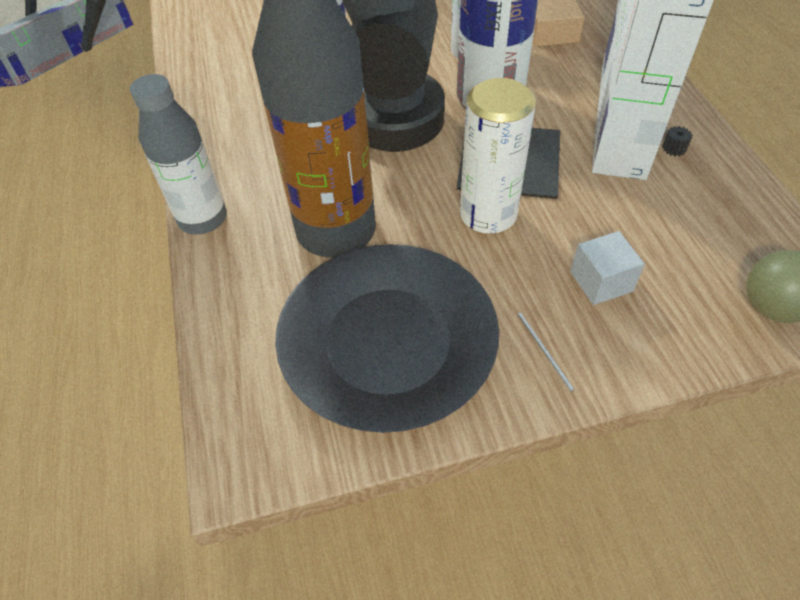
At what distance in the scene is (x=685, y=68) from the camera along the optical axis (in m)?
0.529

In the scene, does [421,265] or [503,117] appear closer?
[503,117]

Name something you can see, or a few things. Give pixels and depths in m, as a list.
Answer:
- bottle [177,157]: 0.533 m
- gear [677,141]: 0.634 m

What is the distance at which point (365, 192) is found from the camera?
54.5cm

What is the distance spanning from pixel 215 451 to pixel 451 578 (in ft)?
2.586

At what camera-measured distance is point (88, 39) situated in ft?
2.124

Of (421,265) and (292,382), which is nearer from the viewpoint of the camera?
(292,382)

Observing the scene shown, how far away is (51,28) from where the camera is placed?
2.060 ft

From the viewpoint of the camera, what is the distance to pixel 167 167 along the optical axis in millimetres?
538

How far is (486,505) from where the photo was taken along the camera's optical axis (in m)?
1.206

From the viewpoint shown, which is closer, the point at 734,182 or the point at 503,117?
the point at 503,117

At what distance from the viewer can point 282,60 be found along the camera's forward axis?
42.9cm

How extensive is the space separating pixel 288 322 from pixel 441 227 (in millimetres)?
173

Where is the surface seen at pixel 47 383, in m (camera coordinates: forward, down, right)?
(1.391, 0.180, -0.758)

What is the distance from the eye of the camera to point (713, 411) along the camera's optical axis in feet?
4.273

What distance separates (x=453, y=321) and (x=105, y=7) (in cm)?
51.0

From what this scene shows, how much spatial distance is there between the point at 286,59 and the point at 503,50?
277mm

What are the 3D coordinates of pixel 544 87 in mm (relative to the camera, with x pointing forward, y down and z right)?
(720, -236, 161)
